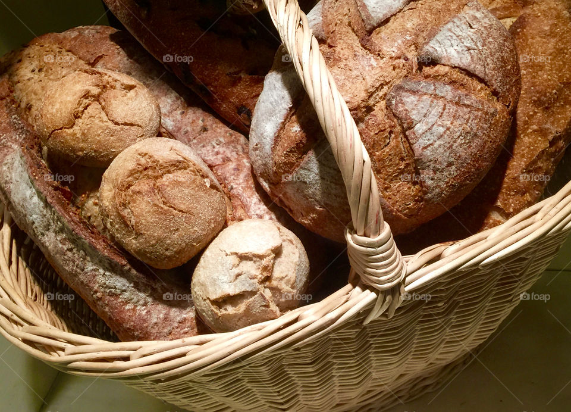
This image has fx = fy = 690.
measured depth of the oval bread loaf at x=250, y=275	46.1 cm
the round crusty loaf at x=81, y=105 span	12.1 cm
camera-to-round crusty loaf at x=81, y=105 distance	50.8 cm
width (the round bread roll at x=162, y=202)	8.9 cm
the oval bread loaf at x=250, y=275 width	8.4 cm
